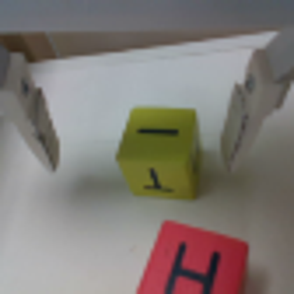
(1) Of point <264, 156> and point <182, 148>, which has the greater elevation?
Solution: Point <182, 148>
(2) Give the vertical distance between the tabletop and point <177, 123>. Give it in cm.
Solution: 3.8 centimetres
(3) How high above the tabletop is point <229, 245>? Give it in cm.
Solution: 3.4 centimetres
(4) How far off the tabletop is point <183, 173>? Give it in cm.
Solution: 2.9 centimetres
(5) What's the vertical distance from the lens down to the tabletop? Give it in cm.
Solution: 17.2 centimetres
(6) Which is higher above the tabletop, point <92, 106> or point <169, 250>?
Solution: Point <169, 250>
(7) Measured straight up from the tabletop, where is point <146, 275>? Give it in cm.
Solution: 3.5 centimetres
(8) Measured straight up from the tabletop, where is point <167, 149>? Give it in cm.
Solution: 3.9 centimetres
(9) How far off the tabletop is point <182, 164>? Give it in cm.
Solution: 3.7 centimetres
